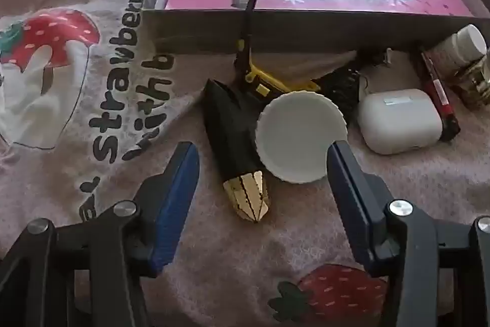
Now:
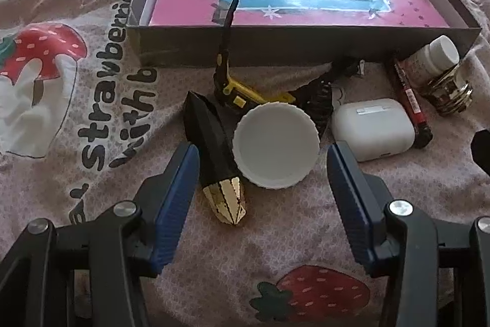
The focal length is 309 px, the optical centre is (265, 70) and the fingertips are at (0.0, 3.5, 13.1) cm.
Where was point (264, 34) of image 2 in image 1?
[285, 19]
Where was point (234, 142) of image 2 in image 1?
[256, 133]
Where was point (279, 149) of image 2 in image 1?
[305, 141]
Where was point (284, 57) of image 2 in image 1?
[308, 43]
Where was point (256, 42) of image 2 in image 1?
[277, 28]
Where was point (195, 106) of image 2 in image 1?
[216, 95]
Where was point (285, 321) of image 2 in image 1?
[303, 321]
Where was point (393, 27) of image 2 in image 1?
[418, 15]
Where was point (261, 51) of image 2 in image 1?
[284, 37]
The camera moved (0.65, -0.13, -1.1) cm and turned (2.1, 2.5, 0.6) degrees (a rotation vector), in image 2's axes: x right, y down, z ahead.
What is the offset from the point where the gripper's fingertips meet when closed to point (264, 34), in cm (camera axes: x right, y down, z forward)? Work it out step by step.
Match in image 1: (285, 19)
Lens distortion: small
With the camera's turn undone = (285, 19) rotated by (-2.1, -2.5, -0.6) degrees = (271, 31)
Disparity in x = 271 - 264 = 7 px, too small to triangulate
Depth by eye ~ 21.1 cm
Right of the camera = (x - centre x) * depth / focal length = (264 - 265) * 21.1 / 309 = -0.1 cm
Down from the camera = (y - centre y) * depth / focal length = (34 - 70) * 21.1 / 309 = -2.5 cm
From the fingertips = (right, down, depth) - fingertips = (-0.1, -2.5, 21.1) - (0.0, 3.5, 13.1) = (-0.1, -6.0, 8.0) cm
Would the fingertips close on that exact spot? no
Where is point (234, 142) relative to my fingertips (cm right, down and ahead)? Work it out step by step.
Match in image 1: (256, 133)
Lens distortion: small
With the camera's turn undone = (256, 133) rotated by (-2.1, -2.5, -0.6) degrees = (243, 145)
Disparity in x = 243 - 234 = 9 px, too small to triangulate
Depth by eye ~ 16.7 cm
Right of the camera = (x - centre x) * depth / focal length = (234 - 265) * 16.7 / 309 = -1.7 cm
Down from the camera = (y - centre y) * depth / focal length = (142 - 70) * 16.7 / 309 = 3.9 cm
From the fingertips = (right, down, depth) - fingertips = (-1.7, 3.9, 16.7) - (0.0, 3.5, 13.1) = (-1.7, 0.4, 3.6) cm
Would the fingertips close on that exact spot? no
